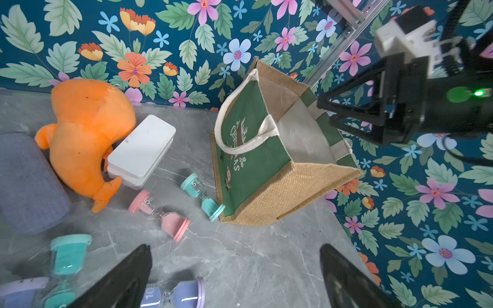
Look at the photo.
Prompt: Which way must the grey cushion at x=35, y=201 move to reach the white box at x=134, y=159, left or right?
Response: right

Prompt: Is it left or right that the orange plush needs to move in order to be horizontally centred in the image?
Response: right

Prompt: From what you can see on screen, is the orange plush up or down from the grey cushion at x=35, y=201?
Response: up

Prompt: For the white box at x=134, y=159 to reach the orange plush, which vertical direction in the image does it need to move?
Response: up

